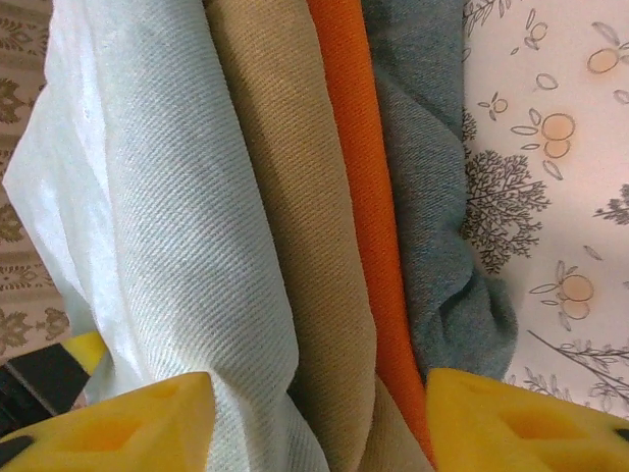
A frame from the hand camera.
From the lens, the point at column 488, row 65 is about 163 millimetres away.
Relative to the camera, the point at column 242, row 316 sits at a depth of 95 millimetres.
Checking the point at column 451, row 117 against the point at column 561, row 138, the farther from the camera turns out to be the point at column 451, row 117.
In the comparison between the point at column 209, row 385 and the point at column 570, row 417, the closer to the camera is the point at column 570, row 417.
